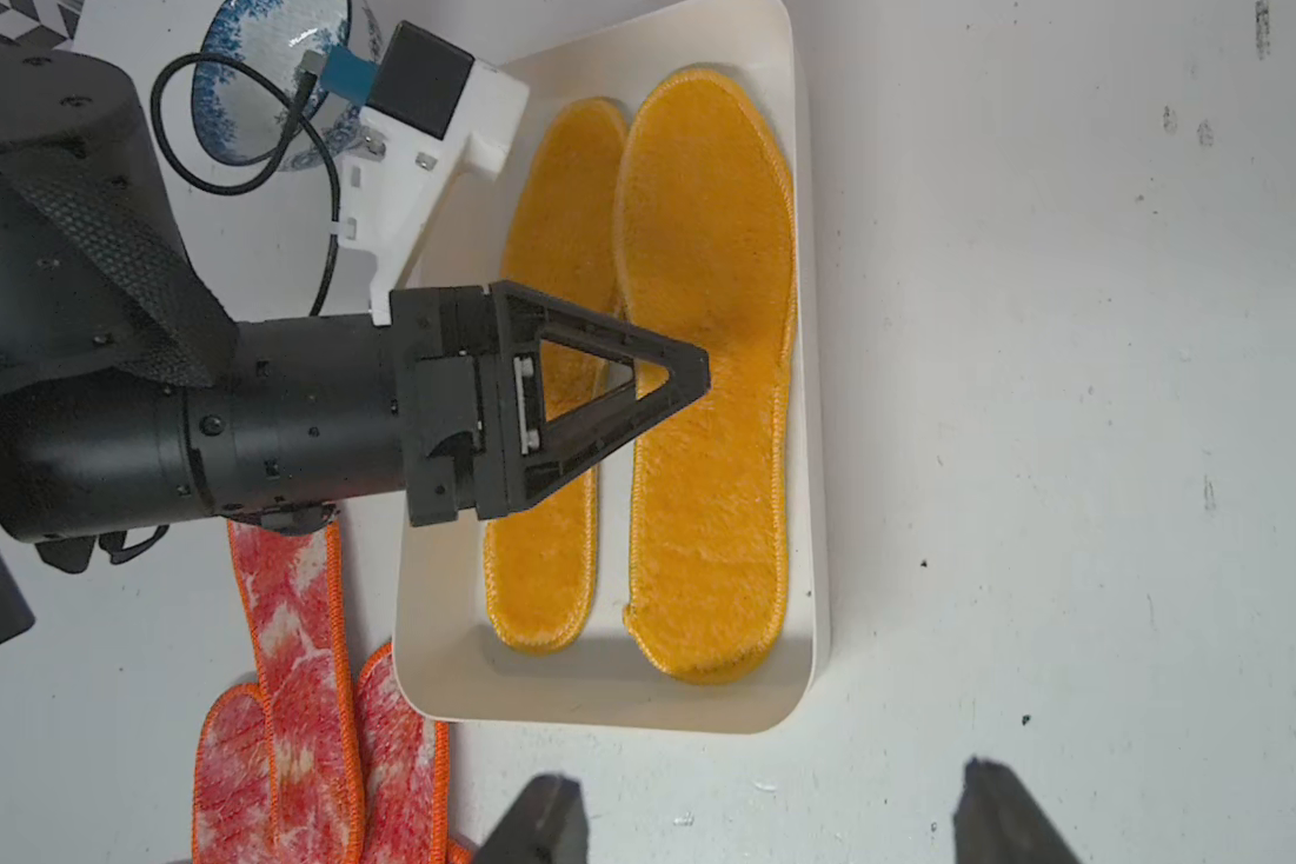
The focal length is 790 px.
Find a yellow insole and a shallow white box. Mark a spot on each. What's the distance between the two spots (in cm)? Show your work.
Yellow insole: at (708, 230), depth ≈ 33.6 cm
Shallow white box: at (464, 676), depth ≈ 33.3 cm
Gap across the image ≈ 20.5 cm
Depth gap = 33.6 − 33.3 = 0.3 cm
Total distance = √(gap across the image² + depth gap²) = √(20.5² + 0.3²) = 20.5 cm
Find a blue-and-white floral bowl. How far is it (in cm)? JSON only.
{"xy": [292, 8], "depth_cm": 47.0}
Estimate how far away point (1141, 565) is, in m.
0.263
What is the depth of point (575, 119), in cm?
39.3
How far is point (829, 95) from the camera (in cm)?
34.5
